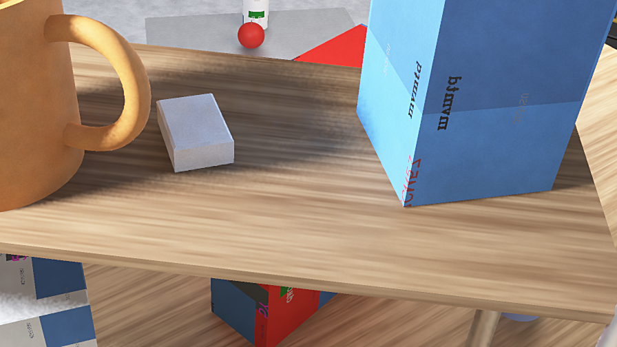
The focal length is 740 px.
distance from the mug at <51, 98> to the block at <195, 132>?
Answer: about 6.2 centimetres
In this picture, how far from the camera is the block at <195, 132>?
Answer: about 31.9 centimetres
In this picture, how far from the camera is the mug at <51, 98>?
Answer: about 28.2 centimetres
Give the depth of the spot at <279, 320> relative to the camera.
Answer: about 61.0 centimetres
